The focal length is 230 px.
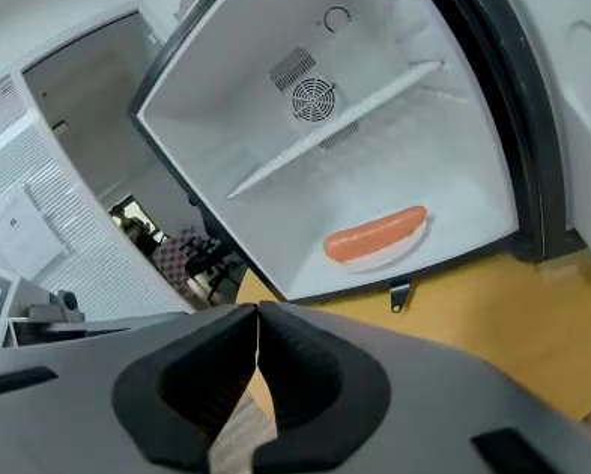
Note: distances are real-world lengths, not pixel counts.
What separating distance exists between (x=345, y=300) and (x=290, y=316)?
33.7cm

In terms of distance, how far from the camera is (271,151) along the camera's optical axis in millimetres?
464

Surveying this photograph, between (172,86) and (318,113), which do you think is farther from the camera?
(318,113)

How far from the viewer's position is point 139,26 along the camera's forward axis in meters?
0.92

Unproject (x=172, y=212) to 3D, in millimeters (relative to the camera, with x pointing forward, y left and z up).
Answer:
(2778, 1655, 283)

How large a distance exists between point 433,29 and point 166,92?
0.34 m

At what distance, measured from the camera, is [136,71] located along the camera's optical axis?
4.024 ft

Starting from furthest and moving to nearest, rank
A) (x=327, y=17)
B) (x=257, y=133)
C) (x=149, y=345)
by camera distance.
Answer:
1. (x=257, y=133)
2. (x=327, y=17)
3. (x=149, y=345)

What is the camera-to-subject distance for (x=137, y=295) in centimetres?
106.2

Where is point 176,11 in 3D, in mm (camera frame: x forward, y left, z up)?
(891, 736, 1439)

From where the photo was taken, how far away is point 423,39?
0.579 feet

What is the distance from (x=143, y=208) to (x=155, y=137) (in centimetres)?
292.3

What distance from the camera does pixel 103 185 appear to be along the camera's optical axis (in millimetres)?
2226

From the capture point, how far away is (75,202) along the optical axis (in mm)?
830

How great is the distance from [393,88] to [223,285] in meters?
2.49

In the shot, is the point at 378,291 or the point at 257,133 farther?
the point at 257,133

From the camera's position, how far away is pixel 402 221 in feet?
1.08

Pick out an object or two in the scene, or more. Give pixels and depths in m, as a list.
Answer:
- sausage [373,233]: 0.352 m
